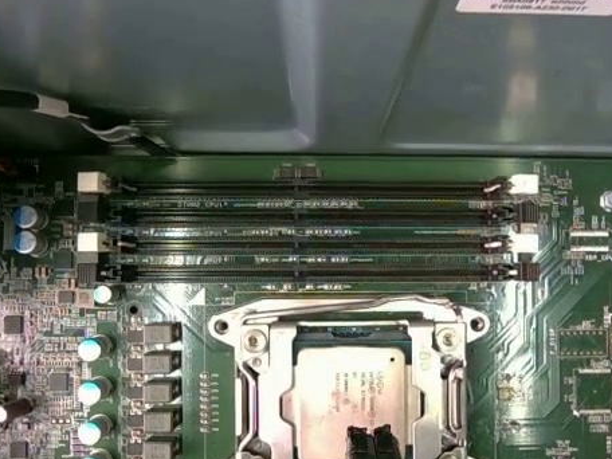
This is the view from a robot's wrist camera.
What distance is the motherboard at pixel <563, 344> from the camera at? 19.4 centimetres, roughly.
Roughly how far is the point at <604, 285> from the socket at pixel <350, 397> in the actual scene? About 10.7 centimetres apart.
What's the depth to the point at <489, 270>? About 19.4 centimetres.
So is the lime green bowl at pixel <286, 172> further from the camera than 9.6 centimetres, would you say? I can't tell, because I don't see any lime green bowl.
